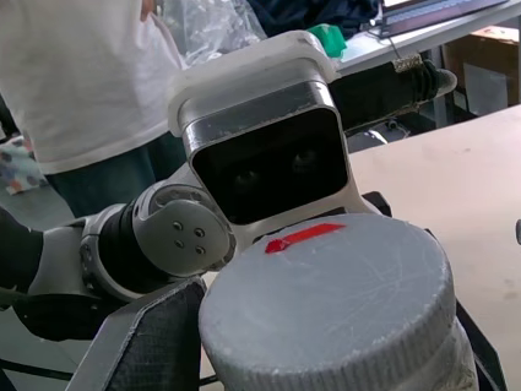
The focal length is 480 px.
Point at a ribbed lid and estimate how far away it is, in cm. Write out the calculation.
Location: (316, 325)
Endpoints: (208, 354), (450, 274)
Size in pixels = √((450 - 208)² + (354 - 274)²) = 255 px
Real size ≈ 4.2 cm
Depth = focal length × real size / size in pixels = 480 × 4.2 / 255 = 7.9 cm
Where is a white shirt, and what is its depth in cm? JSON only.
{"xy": [82, 70], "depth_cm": 93.8}
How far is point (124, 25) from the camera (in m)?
0.945
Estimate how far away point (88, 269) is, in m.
0.289
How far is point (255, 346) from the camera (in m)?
0.075
